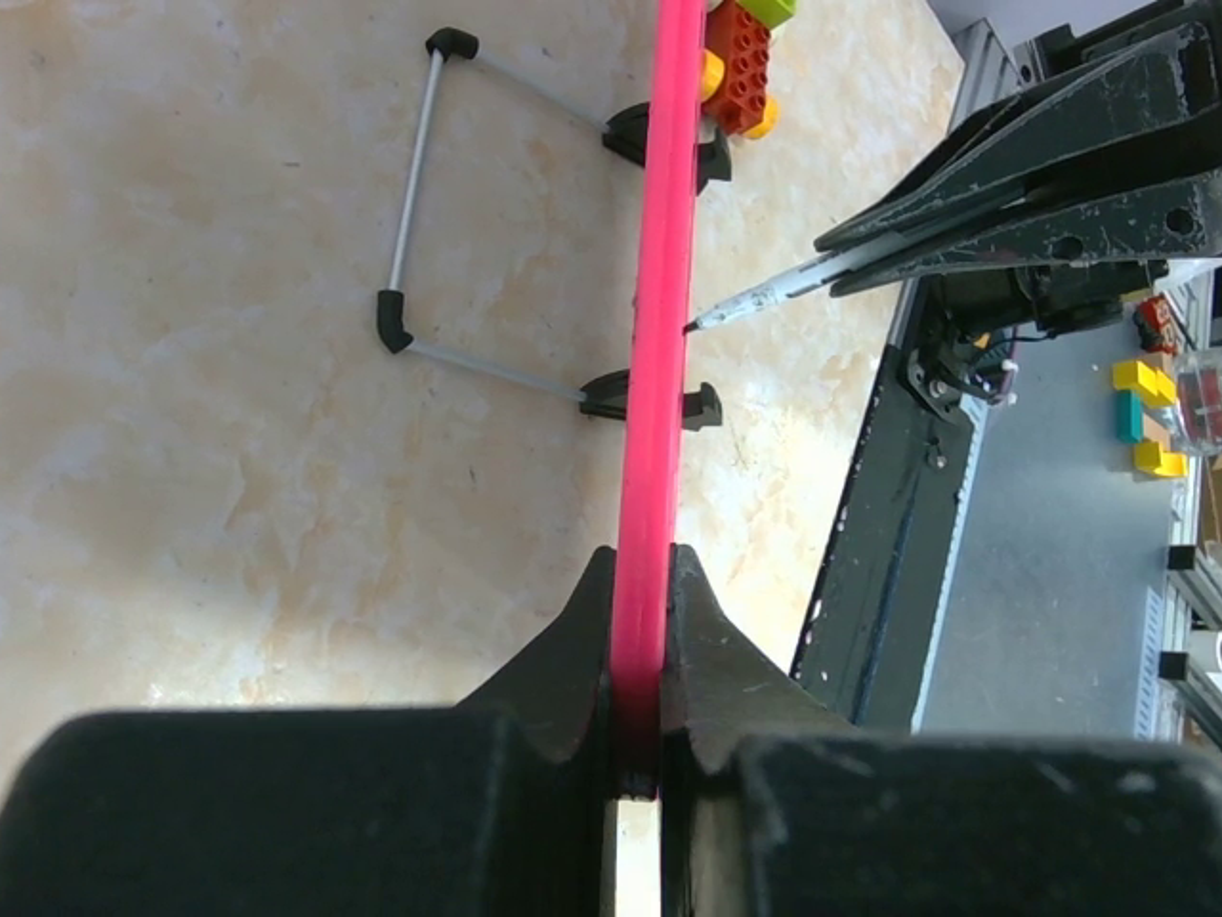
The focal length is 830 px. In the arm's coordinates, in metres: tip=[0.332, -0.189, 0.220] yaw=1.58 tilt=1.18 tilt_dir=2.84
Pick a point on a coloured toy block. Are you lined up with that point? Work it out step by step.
Coloured toy block: pixel (737, 37)
Going straight down, the gripper lands at: (310, 599)
Gap right in the picture ≈ 0.203 m
Gap up in the picture ≈ 0.326 m
Picture right, in the arm's axes = (cos(yaw), sin(yaw)) = (cos(1.58), sin(1.58)) = (-0.009, 1.000)
Picture up, in the arm's axes = (-sin(yaw), cos(yaw)) = (-1.000, -0.009)
Move = gap right · picture right + gap up · picture up = 0.203 · (-0.009, 1.000) + 0.326 · (-1.000, -0.009) = (-0.328, 0.200) m
Goal = tip + move = (0.332, -0.189) + (-0.328, 0.200) = (0.004, 0.011) m
Distance to move = √((-0.328)² + 0.200²) = 0.384 m
Lined up (within 0.02 m)? 0.384 ≥ 0.02, so no
